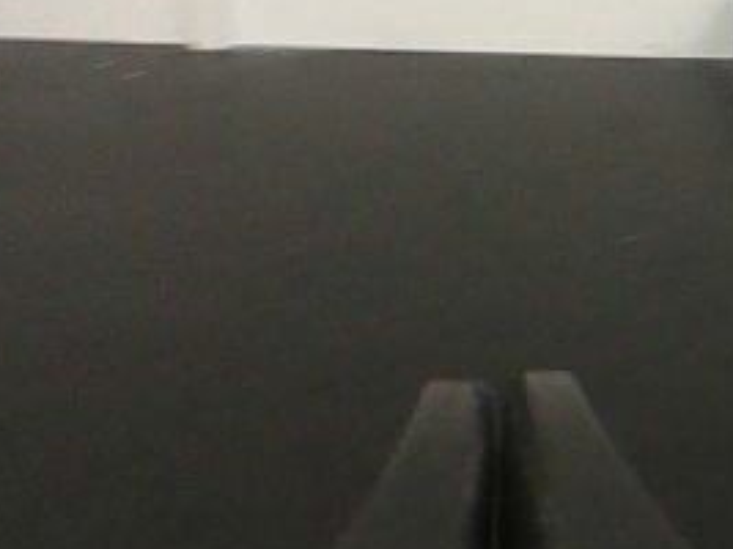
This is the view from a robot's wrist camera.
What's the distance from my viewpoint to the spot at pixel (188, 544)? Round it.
The camera is 53 centimetres from the spot at pixel (188, 544).

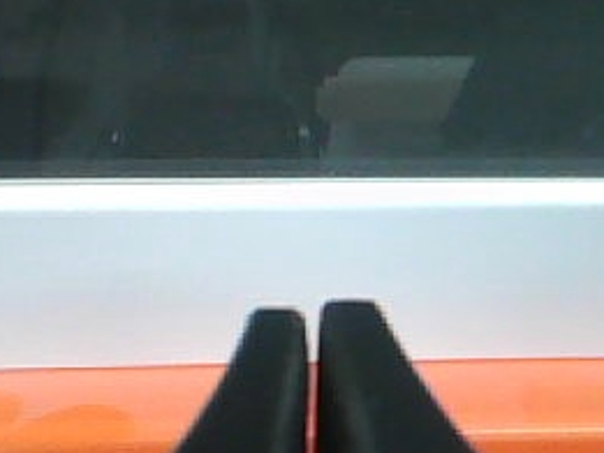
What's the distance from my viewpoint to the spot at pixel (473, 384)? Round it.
The camera is 22 centimetres from the spot at pixel (473, 384).

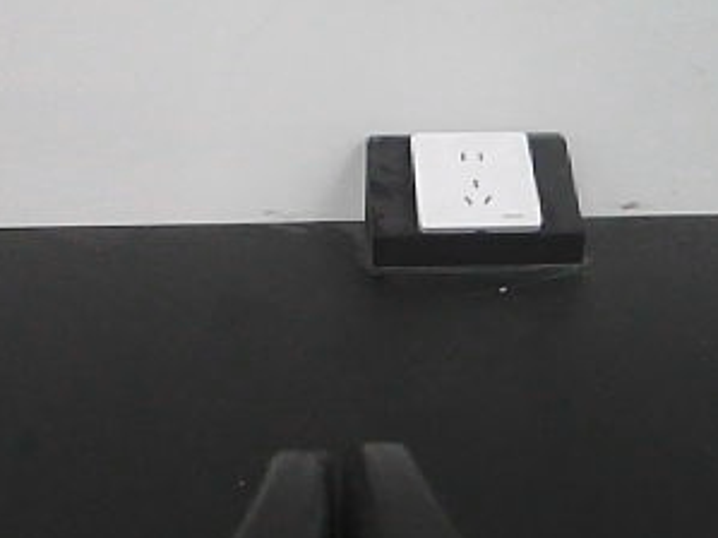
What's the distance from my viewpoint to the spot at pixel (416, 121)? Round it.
The camera is 85 centimetres from the spot at pixel (416, 121).

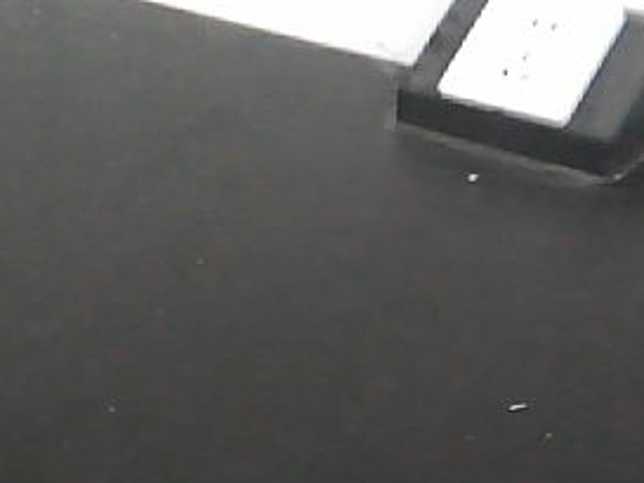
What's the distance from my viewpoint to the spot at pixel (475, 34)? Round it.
The camera is 74 centimetres from the spot at pixel (475, 34).

